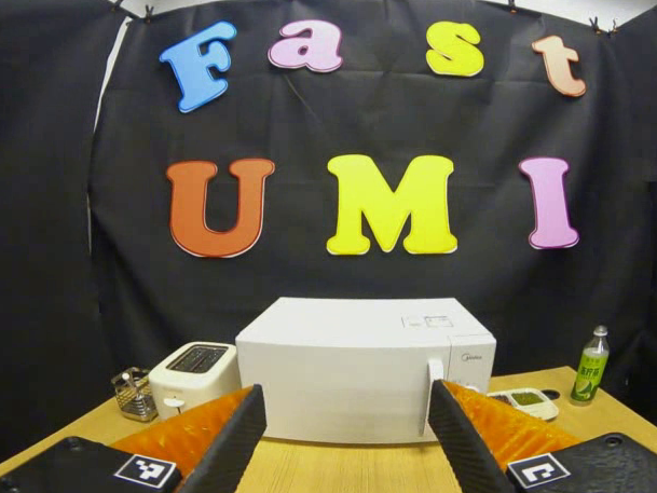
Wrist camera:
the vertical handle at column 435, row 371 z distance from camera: 18 inches.
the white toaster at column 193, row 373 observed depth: 21 inches.
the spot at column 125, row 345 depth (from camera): 38 inches.
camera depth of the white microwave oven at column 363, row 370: 20 inches.
